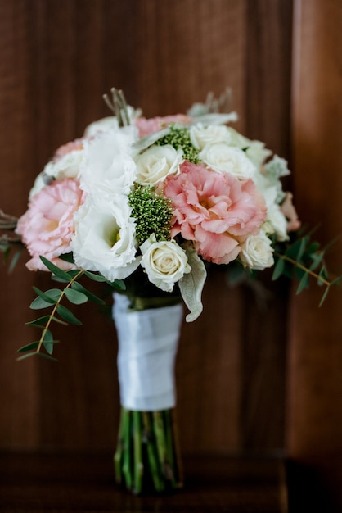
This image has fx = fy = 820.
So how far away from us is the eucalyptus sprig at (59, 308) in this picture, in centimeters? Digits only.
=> 68.1
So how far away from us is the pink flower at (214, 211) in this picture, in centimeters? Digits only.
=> 67.3
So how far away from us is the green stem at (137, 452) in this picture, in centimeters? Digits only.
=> 79.0
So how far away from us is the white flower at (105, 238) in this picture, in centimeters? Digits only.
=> 69.7
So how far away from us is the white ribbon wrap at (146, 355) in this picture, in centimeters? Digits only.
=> 79.0
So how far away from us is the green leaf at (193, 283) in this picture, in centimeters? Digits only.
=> 67.8
